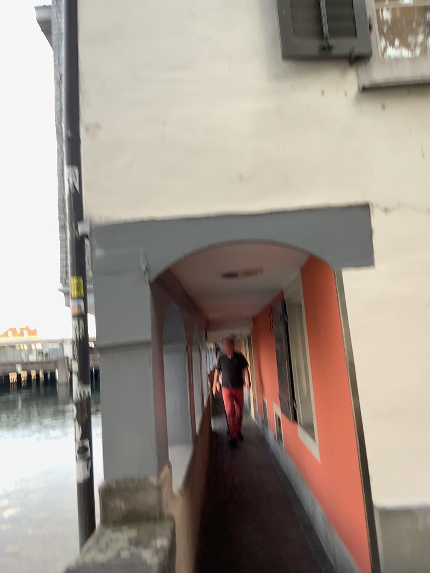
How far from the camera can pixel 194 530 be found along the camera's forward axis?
333 centimetres

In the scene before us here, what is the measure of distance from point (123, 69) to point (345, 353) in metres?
2.18

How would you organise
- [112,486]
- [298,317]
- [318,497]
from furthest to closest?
1. [298,317]
2. [318,497]
3. [112,486]

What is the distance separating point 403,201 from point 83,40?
2174 mm

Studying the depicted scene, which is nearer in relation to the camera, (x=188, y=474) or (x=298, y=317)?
(x=188, y=474)

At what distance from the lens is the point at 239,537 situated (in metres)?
3.96

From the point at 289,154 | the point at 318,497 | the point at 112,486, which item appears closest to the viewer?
the point at 112,486

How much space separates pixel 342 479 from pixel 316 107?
230 cm

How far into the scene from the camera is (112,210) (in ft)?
9.27

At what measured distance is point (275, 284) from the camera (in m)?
4.80

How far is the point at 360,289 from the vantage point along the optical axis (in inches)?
107

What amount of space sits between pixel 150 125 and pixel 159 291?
1041 mm

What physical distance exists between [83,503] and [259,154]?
7.37 ft

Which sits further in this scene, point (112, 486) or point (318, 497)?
point (318, 497)

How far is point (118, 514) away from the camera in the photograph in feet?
8.20

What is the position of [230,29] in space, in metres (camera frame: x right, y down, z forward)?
(0.09, -1.57, 2.93)

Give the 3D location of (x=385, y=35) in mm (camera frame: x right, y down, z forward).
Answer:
(1135, -1670, 3205)

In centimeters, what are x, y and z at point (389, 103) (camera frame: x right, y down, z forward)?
(103, -108, 284)

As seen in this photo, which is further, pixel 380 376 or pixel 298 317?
pixel 298 317

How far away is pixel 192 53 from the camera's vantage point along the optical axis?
2916mm

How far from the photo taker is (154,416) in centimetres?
271

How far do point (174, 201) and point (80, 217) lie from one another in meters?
0.57

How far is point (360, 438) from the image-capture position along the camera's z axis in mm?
2596
